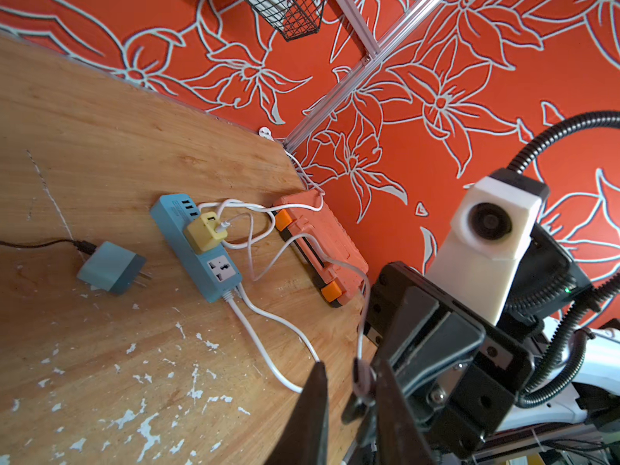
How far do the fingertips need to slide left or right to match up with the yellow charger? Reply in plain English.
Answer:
The lateral move that lines the hand up with the yellow charger is 7.7 in left.
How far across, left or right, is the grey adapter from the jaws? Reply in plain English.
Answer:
Seen from the wrist camera, the grey adapter is offset from the fingertips by 10.2 in left.
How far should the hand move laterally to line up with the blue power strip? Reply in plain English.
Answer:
The side offset from the fingertips to the blue power strip works out to 8.4 in left.
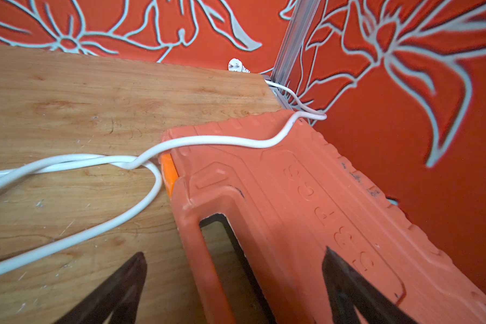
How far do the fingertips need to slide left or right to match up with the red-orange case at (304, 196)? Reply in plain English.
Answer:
The lateral move that lines the hand up with the red-orange case at (304, 196) is 2.4 in right.
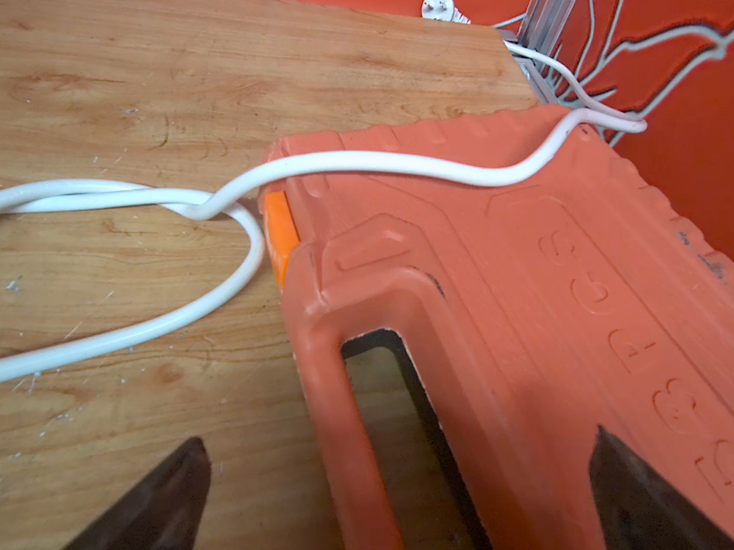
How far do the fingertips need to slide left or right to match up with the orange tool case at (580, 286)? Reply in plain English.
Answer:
The lateral move that lines the hand up with the orange tool case at (580, 286) is 2.7 in right.
